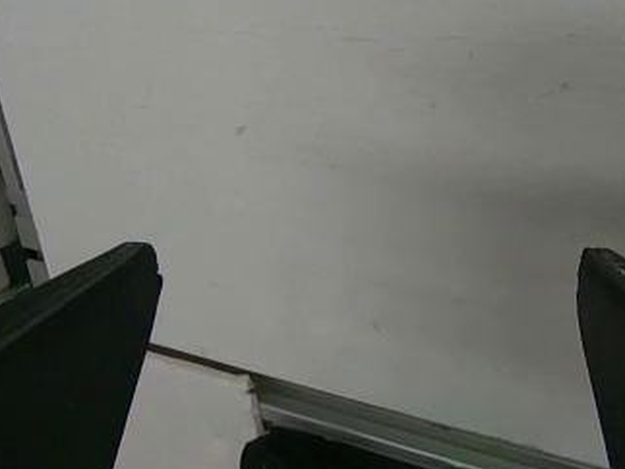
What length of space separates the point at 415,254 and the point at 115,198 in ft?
0.552

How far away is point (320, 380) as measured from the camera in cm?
37.9

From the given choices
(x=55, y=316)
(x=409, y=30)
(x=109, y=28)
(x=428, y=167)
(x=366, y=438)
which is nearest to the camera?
(x=55, y=316)

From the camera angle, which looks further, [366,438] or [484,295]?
[366,438]

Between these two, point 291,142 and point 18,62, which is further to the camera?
point 18,62

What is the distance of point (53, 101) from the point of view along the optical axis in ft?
1.280

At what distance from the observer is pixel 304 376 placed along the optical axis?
38.4 centimetres

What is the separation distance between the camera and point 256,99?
1.053 feet

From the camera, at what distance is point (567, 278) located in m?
0.281

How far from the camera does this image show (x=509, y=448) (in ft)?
1.105

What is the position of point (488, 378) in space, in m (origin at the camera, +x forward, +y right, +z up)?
(0.323, 0.075, -0.061)

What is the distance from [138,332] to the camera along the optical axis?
0.145m

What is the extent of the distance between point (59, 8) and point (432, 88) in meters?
0.189

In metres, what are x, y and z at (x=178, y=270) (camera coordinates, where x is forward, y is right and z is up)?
(0.398, -0.067, -0.018)

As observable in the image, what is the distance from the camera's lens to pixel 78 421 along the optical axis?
120 millimetres

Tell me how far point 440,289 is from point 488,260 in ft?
0.093

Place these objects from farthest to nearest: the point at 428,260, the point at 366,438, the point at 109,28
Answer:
the point at 366,438 → the point at 109,28 → the point at 428,260

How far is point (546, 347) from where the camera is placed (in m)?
0.300

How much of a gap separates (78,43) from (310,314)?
0.167 meters

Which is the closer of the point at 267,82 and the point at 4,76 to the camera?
the point at 267,82

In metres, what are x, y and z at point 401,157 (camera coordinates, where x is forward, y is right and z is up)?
(0.296, 0.035, 0.030)

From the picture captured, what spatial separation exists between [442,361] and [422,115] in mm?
113

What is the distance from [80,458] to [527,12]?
0.194 meters
